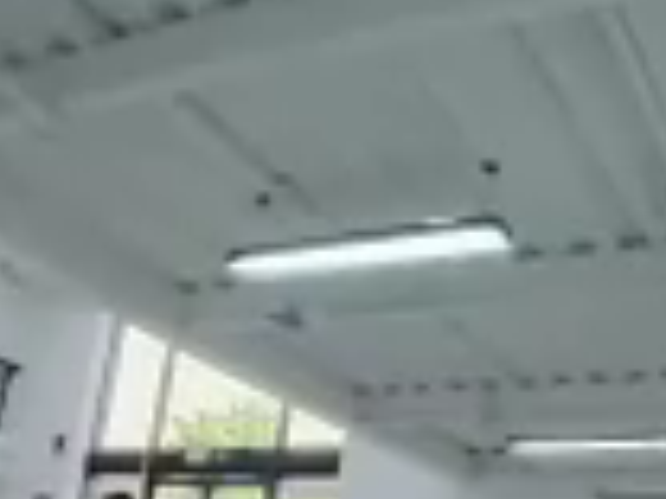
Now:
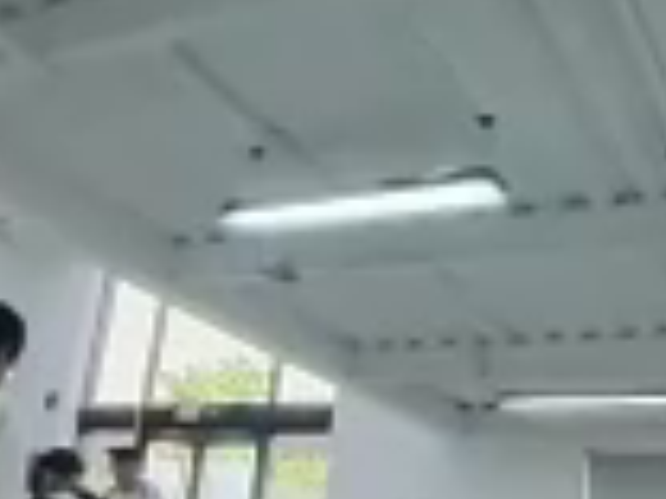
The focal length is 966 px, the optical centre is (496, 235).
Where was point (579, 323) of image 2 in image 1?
[586, 366]
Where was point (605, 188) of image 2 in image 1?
[610, 233]
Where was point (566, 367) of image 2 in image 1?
[574, 411]
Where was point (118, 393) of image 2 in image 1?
[126, 437]
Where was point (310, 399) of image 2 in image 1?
[318, 444]
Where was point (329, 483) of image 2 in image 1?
out of view
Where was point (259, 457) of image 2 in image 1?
out of view
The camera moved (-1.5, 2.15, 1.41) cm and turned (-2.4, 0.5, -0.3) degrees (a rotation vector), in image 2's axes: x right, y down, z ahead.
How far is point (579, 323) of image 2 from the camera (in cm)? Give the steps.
Same point in image 1: (586, 366)
Lens distortion: small
Without the rotation = (586, 366) rotated by (2.4, -0.5, 0.3) degrees = (577, 325)
Parallax in x = 577 - 579 = -2 px, too small to triangulate
Depth by eye ≈ 570.5 cm
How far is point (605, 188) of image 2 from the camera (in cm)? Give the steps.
Same point in image 1: (610, 233)
Lens distortion: small
Without the rotation = (610, 233) rotated by (2.4, -0.5, 0.3) degrees = (602, 193)
Parallax in y = 193 - 188 = 5 px, too small to triangulate
Depth by eye ≈ 435.0 cm
